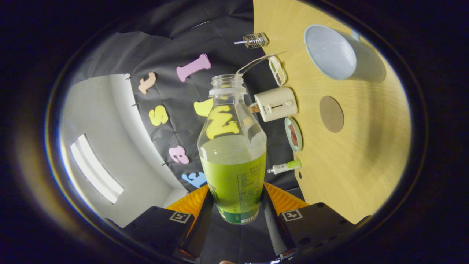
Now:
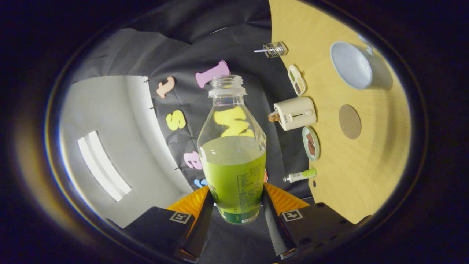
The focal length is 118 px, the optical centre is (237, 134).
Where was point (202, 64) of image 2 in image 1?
[182, 58]
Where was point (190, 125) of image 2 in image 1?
[172, 120]
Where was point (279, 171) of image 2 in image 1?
hidden
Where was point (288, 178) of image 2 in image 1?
[273, 169]
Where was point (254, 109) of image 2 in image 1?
hidden
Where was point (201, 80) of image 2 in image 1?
[182, 73]
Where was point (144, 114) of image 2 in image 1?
[128, 111]
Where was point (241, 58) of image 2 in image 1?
[222, 50]
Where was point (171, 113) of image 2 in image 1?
[154, 109]
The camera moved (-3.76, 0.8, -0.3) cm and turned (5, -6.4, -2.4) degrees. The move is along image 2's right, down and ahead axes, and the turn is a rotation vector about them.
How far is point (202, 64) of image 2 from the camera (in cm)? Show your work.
Same point in image 1: (182, 58)
Lens distortion: too large to triangulate
Depth by eye ≈ 73.1 cm
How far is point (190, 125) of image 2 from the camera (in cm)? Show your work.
Same point in image 1: (172, 120)
Lens distortion: too large to triangulate
Depth by eye ≈ 92.8 cm
